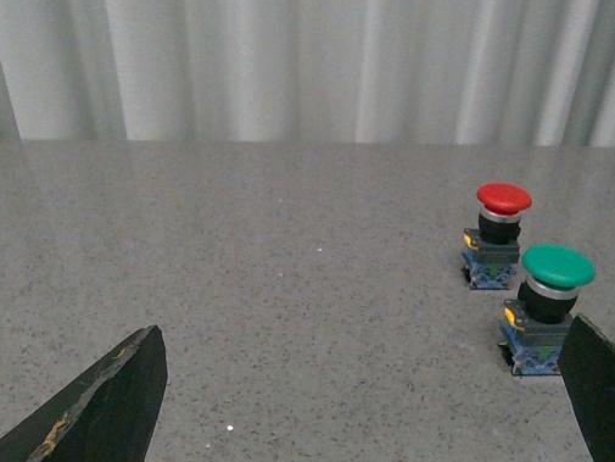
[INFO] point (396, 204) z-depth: 509 mm.
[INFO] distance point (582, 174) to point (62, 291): 576 mm.
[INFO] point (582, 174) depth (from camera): 585 mm.
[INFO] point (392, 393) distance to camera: 283 mm.
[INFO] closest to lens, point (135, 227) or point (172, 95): Point (135, 227).
